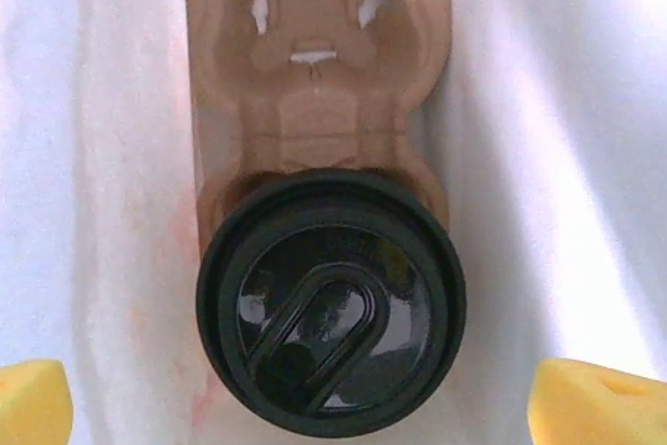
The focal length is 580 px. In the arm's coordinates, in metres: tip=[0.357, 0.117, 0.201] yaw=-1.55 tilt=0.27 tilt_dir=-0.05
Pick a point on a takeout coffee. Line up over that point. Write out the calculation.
Takeout coffee: at (330, 308)
Going straight down, the gripper lands at: (292, 229)
Gap right in the picture ~ 0.012 m
Gap up in the picture ~ -0.027 m
Picture right, in the arm's axes = (cos(yaw), sin(yaw)) = (cos(-1.55), sin(-1.55)) = (0.021, -1.000)
Picture up, in the arm's axes = (-sin(yaw), cos(yaw)) = (1.000, 0.021)
Move = gap right * picture right + gap up * picture up = 0.012 * (0.021, -1.000) + (-0.027) * (1.000, 0.021) = (-0.027, -0.013) m
Goal = tip + move = (0.357, 0.117) + (-0.027, -0.013) = (0.330, 0.104) m
Length of the move = sqrt((-0.027)**2 + (-0.013)**2) = 0.030 m
Lined up before the move (within 0.02 m)? 0.030 >= 0.02, so no
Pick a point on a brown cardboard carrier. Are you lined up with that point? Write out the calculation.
Brown cardboard carrier: at (315, 8)
Going straight down, the gripper lands at: (292, 229)
Gap right in the picture ~ 0.013 m
Gap up in the picture ~ 0.074 m
Picture right, in the arm's axes = (cos(yaw), sin(yaw)) = (cos(-1.55), sin(-1.55)) = (0.021, -1.000)
Picture up, in the arm's axes = (-sin(yaw), cos(yaw)) = (1.000, 0.021)
Move = gap right * picture right + gap up * picture up = 0.013 * (0.021, -1.000) + 0.074 * (1.000, 0.021) = (0.074, -0.011) m
Goal = tip + move = (0.357, 0.117) + (0.074, -0.011) = (0.431, 0.106) m
Length of the move = sqrt(0.074**2 + (-0.011)**2) = 0.075 m
Lined up (within 0.02 m)? 0.075 >= 0.02, so no
